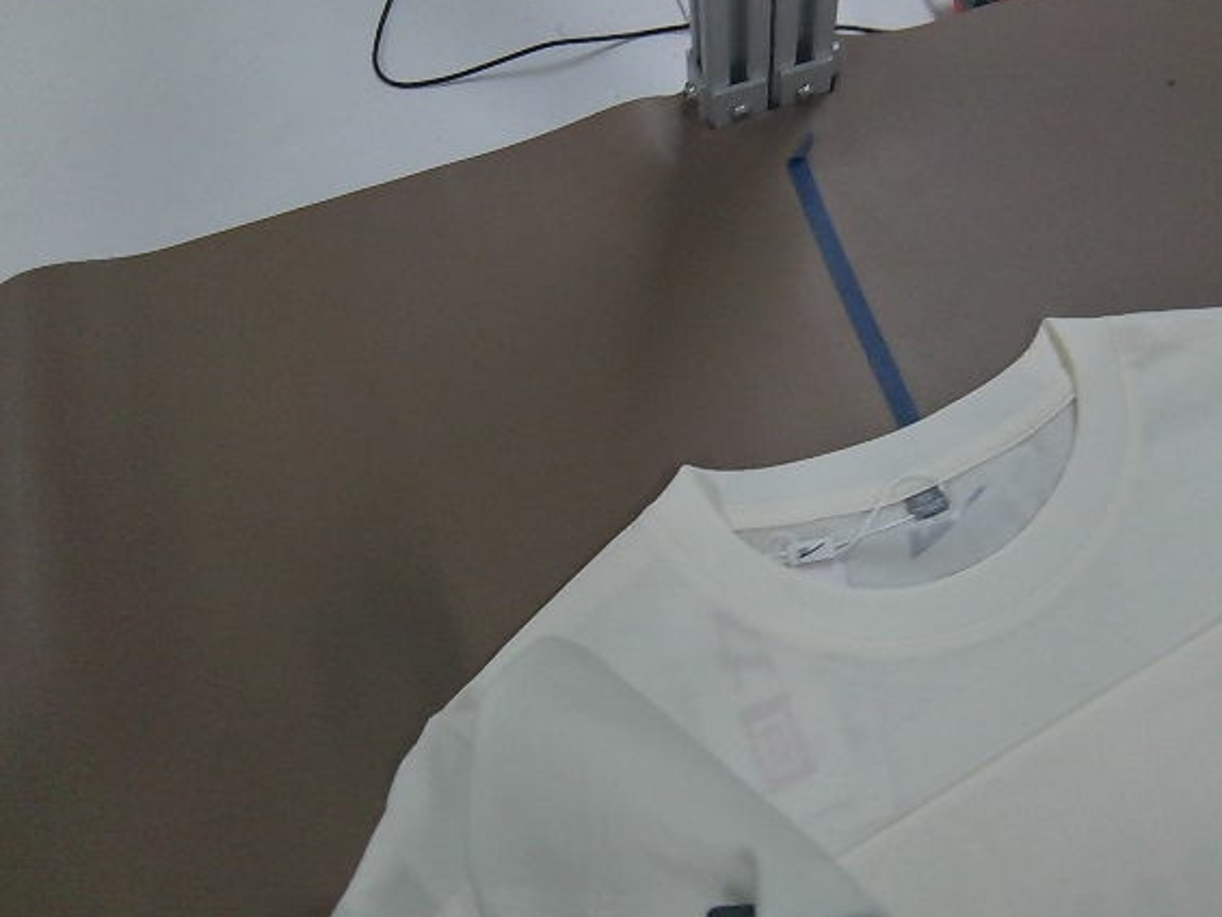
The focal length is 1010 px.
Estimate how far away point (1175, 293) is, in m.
0.434
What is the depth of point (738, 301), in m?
0.446
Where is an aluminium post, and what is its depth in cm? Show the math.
Location: (745, 14)
Edges: (691, 16), (838, 16)
Apparent size = 838 - 691 = 147 px
True size ≈ 6.8 cm
Distance from the camera = focal length * true size / apparent size = 1010 * 6.8 / 147 = 46.7 cm
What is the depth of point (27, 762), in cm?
37.9
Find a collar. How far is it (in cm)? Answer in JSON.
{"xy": [911, 619], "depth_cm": 37.9}
